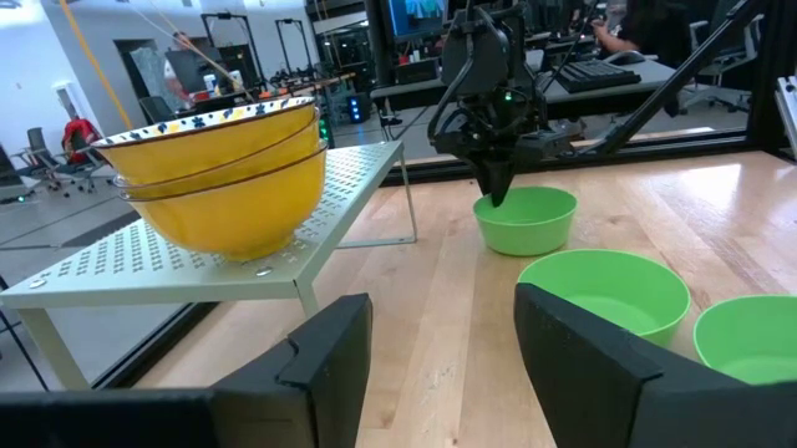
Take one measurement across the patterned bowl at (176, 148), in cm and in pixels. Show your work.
True size ~ 10.0 cm
Edge pixels: (110, 163), (312, 118)
Size in pixels = sqrt((312 - 110)**2 + (163 - 118)**2) = 207 px
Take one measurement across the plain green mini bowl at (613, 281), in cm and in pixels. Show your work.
True size ~ 11.0 cm
Edge pixels: (550, 255), (685, 315)
Size in pixels = sqrt((685 - 550)**2 + (315 - 255)**2) = 148 px
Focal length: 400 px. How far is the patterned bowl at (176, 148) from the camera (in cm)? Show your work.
Distance from the camera = focal length * true size / size in pixels = 400 * 10.0 / 207 = 19.3 cm
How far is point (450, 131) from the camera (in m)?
0.447
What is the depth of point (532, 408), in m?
0.275
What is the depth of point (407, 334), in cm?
37.1
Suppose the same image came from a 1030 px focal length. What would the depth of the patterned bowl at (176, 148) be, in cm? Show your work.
Distance from the camera = focal length * true size / size in pixels = 1030 * 10.0 / 207 = 49.8 cm
